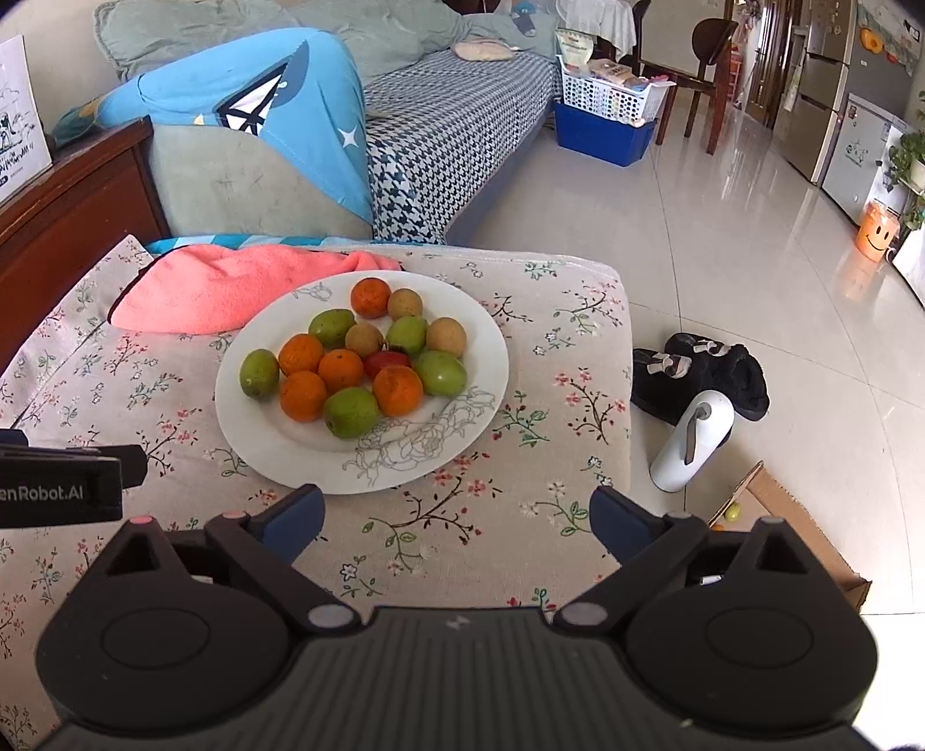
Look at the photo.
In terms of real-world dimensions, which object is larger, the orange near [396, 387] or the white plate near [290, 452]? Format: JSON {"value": "white plate"}
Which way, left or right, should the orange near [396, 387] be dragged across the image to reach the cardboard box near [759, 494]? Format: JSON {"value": "right"}
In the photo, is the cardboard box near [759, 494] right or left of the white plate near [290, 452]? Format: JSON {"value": "right"}
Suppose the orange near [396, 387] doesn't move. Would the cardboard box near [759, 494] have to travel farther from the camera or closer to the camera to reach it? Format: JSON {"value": "closer"}
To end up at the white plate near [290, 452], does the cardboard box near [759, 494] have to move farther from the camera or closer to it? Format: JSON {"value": "closer"}
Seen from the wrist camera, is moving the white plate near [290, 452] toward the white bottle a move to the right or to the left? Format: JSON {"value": "right"}
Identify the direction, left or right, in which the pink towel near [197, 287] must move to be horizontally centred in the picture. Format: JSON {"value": "right"}
